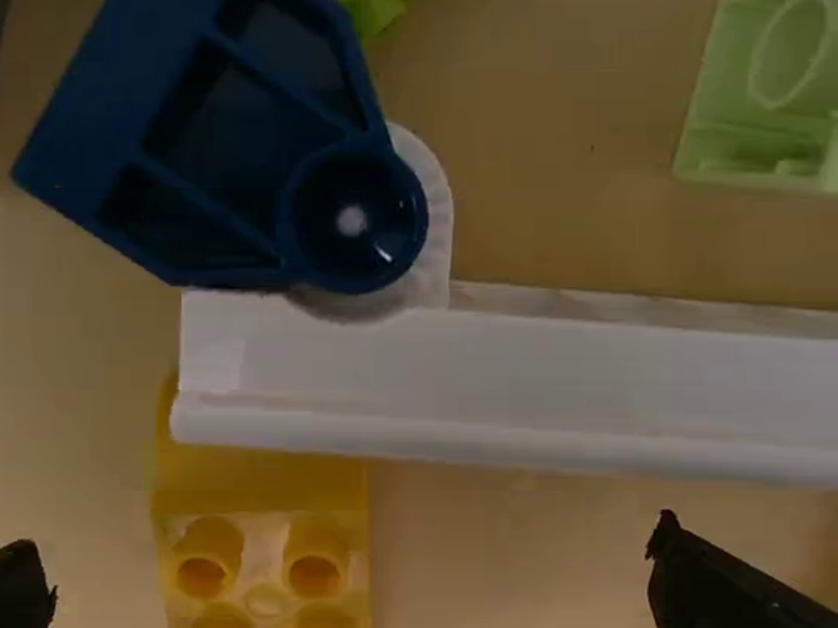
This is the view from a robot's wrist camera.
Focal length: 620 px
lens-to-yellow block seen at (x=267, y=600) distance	4 inches
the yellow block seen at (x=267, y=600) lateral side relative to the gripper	left
